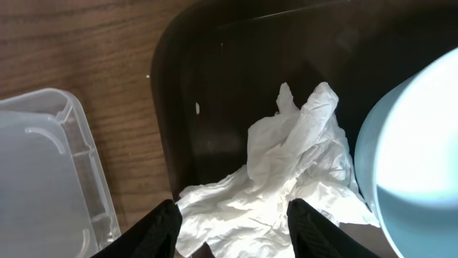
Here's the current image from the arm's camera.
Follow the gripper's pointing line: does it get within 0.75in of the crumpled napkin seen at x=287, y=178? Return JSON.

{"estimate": false}

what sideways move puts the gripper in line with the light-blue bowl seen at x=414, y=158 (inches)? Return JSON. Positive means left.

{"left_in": -4.5}

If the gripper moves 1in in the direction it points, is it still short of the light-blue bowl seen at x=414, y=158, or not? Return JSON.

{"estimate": true}

